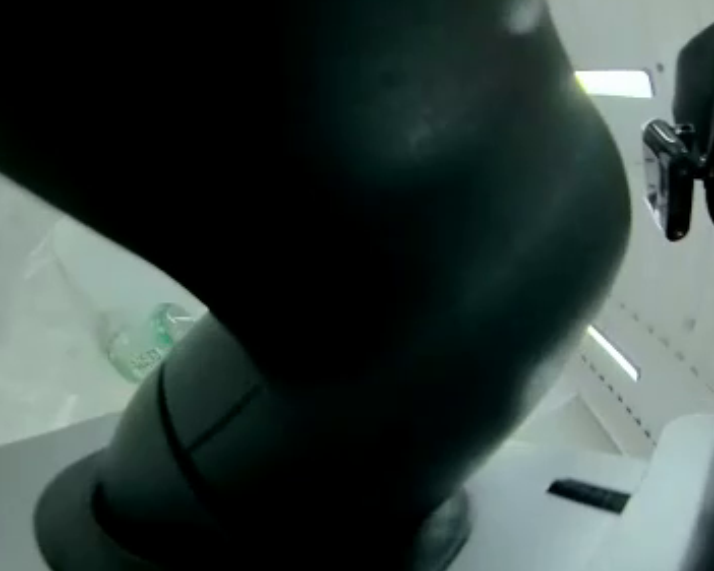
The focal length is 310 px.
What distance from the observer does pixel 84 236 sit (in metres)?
0.363

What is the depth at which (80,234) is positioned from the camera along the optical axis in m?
0.359

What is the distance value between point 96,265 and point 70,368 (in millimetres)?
180

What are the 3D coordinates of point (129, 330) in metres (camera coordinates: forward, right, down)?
(0.393, -0.346, 0.082)

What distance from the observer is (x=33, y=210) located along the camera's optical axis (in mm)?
325

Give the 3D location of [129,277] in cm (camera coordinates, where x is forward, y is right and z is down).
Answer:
(41.1, -36.6, -0.5)

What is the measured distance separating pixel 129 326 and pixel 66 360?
0.137 m

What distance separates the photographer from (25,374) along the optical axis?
246 mm

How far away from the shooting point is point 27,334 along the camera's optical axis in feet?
0.873

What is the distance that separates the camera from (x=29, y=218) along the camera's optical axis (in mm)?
314

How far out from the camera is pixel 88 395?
335 mm

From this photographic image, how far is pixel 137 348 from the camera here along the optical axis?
39.0 cm

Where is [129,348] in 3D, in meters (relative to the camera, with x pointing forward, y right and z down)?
(0.390, -0.343, 0.111)

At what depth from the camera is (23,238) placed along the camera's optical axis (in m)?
0.294
